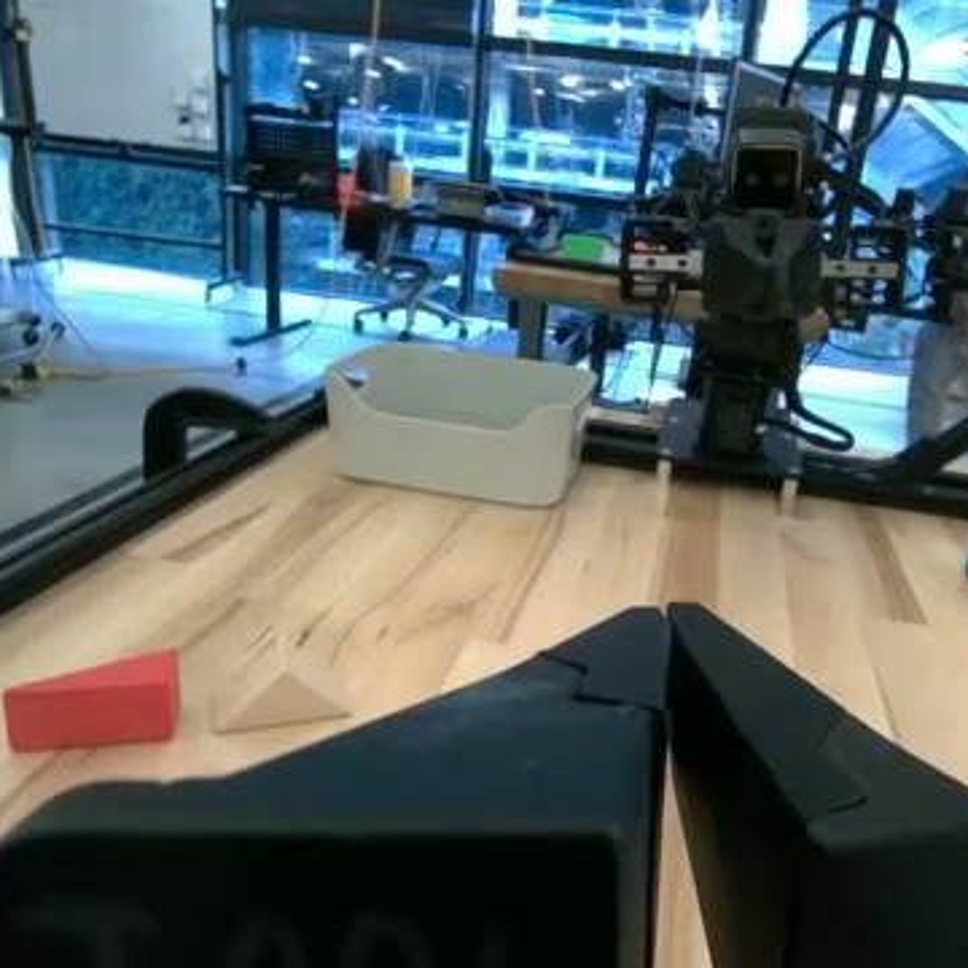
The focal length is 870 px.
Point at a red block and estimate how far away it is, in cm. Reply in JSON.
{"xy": [106, 703], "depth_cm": 34.7}
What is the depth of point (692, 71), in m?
3.721
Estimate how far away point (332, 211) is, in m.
4.001
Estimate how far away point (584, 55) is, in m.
3.757
